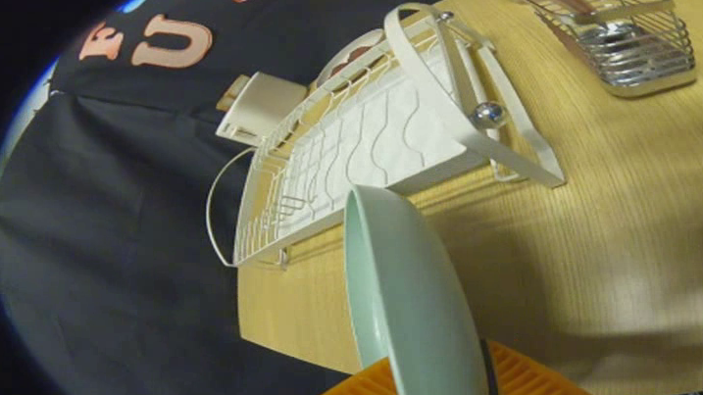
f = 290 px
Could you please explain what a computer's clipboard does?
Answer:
It temporarily holds copied or cut content so that you can paste it elsewhere.
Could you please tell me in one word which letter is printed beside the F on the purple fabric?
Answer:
Black
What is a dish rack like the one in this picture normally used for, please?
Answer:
Drying washed dishes.
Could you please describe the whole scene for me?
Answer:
A gripper with orange fingers is holding an item over a wooden surface, with a wire rack standing nearby. Dark material with large letters on it fills the left side, and a metal basket-like holder is at the top right.
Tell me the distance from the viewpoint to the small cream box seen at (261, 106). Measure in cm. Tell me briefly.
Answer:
Looks like 61.6 cm.
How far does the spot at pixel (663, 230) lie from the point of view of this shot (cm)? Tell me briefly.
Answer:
8.6 cm from the camera.
